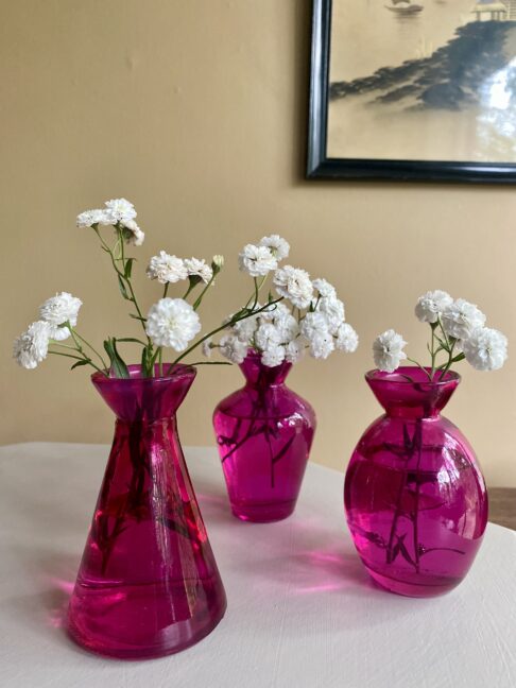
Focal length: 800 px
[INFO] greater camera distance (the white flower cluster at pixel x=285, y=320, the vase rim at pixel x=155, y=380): white flower cluster
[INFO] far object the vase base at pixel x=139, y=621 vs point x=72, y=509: point x=72, y=509
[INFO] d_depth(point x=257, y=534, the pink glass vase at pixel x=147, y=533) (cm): 11.0
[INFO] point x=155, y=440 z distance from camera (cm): 35.7
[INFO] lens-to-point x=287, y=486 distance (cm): 47.1
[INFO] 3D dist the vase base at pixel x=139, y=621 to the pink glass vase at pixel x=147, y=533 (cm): 3.7
